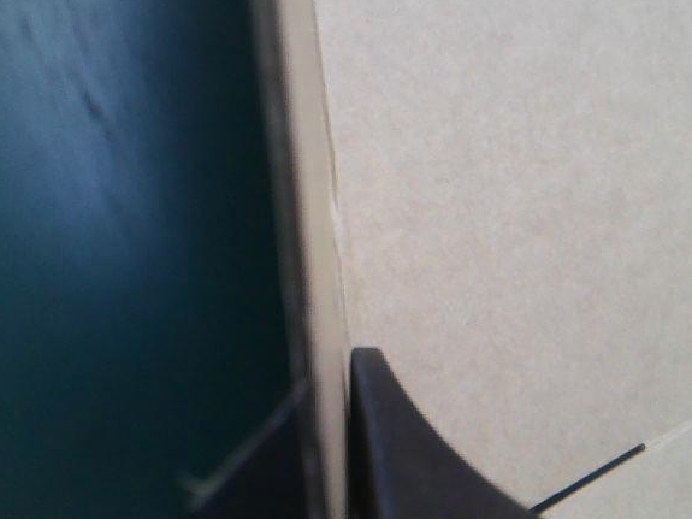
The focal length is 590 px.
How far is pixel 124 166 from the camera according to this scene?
0.179m

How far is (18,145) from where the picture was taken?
0.169 meters

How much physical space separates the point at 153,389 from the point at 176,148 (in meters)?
0.074

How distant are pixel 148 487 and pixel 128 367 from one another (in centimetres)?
3.6

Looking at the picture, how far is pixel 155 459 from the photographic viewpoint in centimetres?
18.3

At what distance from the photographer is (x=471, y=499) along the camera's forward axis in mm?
69

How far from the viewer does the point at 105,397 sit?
0.178 meters

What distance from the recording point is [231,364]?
19.1 centimetres

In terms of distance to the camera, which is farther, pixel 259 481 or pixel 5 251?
pixel 5 251

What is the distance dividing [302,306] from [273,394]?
0.030 meters

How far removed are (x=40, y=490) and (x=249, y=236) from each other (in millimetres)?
94

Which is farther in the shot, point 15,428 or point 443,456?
point 15,428

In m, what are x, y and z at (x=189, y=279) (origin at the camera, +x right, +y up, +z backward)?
(-0.049, -0.006, -0.185)

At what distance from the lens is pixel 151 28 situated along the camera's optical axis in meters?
0.181

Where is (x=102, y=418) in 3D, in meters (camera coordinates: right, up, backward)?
(-0.072, -0.047, -0.178)

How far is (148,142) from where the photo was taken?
7.12 inches

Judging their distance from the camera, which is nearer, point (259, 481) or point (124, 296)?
point (259, 481)

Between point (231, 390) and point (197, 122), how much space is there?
0.282 ft

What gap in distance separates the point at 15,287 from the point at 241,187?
2.80 inches

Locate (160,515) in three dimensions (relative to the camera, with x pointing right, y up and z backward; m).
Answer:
(-0.056, -0.077, -0.184)

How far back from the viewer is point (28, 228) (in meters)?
0.171
